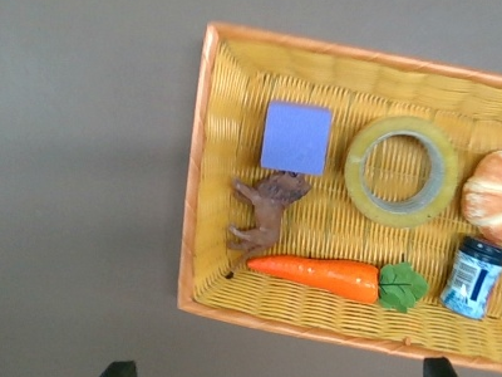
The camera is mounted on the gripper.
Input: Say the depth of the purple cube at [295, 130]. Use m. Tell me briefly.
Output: The camera is 0.449 m from the purple cube at [295, 130].
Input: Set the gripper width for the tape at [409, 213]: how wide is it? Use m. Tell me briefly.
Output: Probably around 0.113 m.
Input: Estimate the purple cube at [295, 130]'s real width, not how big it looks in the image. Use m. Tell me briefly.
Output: About 0.059 m across.
